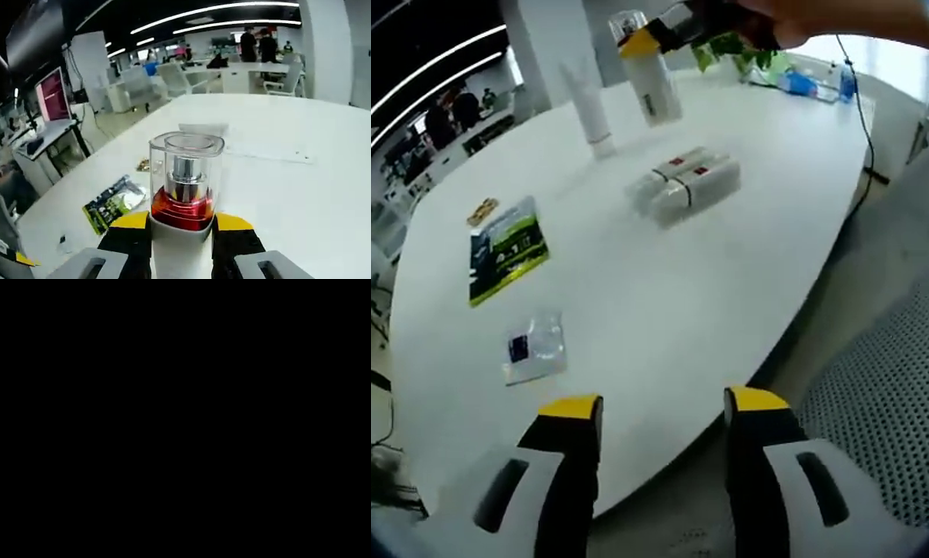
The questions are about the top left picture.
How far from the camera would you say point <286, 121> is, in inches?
Maybe 21.2 inches.
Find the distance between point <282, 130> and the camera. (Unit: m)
Point <282, 130> sits about 0.492 metres away.
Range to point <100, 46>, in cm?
360.7 centimetres, roughly.
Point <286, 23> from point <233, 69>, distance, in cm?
Around 344.1 centimetres, point to point.
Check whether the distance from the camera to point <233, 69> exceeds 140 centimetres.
Yes.
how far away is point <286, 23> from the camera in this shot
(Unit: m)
Its depth is about 3.109 metres.
